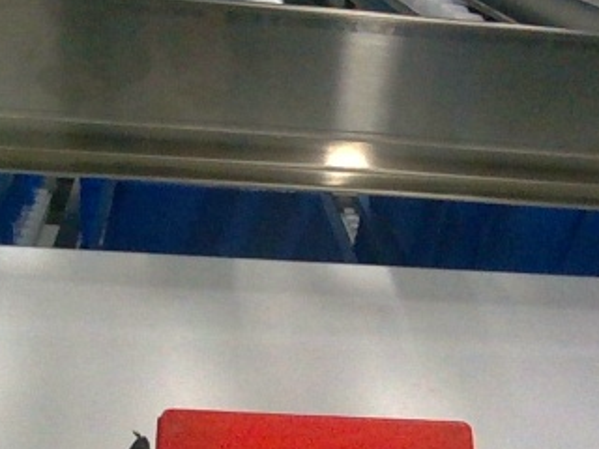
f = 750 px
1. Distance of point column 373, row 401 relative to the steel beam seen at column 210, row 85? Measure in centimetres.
Roughly 19.6 cm.
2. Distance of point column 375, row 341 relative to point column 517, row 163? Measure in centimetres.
Roughly 13.2 cm.
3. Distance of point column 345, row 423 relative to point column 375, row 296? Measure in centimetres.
Roughly 42.3 cm.
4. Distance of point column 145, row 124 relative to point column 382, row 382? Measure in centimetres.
Roughly 19.9 cm.
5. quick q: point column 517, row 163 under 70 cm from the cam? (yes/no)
Yes.
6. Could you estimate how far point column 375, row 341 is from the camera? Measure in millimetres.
Roughly 466 mm.
